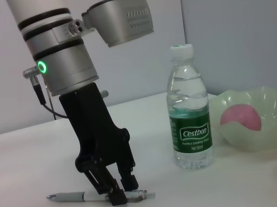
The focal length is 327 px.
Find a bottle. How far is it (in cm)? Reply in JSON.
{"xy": [189, 115], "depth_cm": 44.8}
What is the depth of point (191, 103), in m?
0.446
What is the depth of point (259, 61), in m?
0.705
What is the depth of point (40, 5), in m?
0.324
